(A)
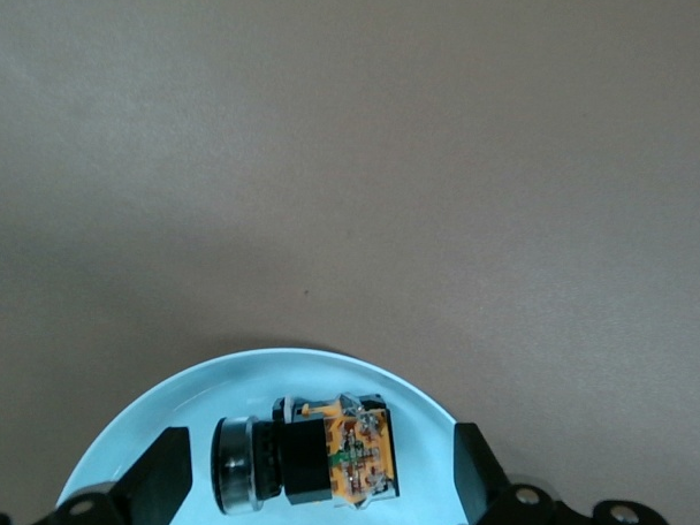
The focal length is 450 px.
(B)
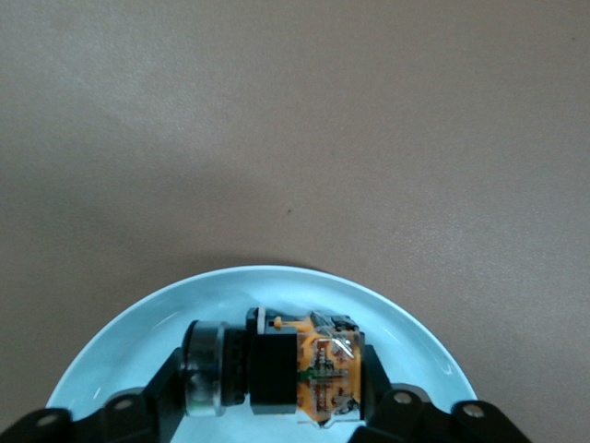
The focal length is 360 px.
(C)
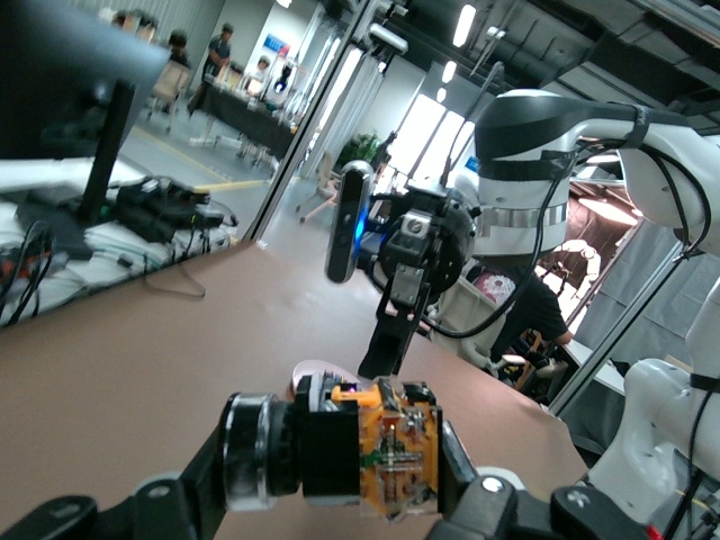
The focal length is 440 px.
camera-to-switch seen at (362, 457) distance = 130 millimetres
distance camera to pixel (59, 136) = 931 millimetres
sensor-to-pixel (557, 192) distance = 462 millimetres
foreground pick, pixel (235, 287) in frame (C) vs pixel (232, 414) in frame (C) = Pixel (232, 414) in frame (C)
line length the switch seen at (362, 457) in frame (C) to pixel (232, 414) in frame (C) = 42 millimetres
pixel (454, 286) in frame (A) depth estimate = 194 millimetres
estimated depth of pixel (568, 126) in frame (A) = 197 millimetres
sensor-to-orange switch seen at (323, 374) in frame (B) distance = 130 millimetres
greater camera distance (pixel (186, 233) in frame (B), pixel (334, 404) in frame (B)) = Pixel (186, 233) in frame (B)
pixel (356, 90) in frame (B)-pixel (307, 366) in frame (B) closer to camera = Pixel (307, 366) in frame (B)
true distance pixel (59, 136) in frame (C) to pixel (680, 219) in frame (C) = 1133 millimetres
